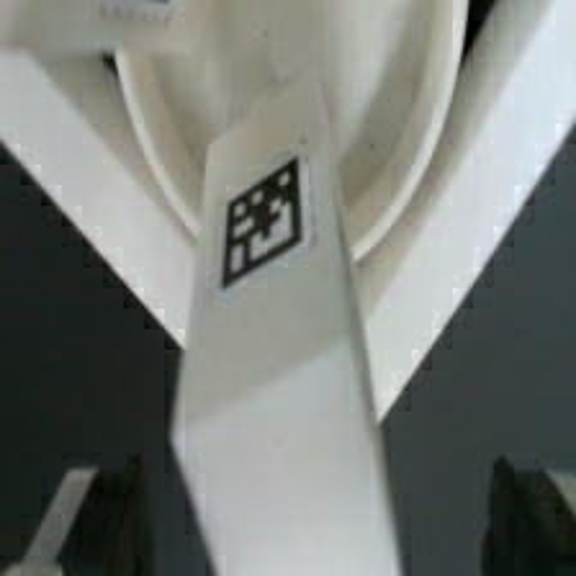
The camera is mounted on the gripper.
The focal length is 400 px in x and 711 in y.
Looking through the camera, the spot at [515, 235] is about sixteen centimetres away.
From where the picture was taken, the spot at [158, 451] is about nineteen centimetres away.
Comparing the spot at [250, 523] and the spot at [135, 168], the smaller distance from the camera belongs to the spot at [250, 523].
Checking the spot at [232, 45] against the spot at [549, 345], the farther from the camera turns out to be the spot at [549, 345].
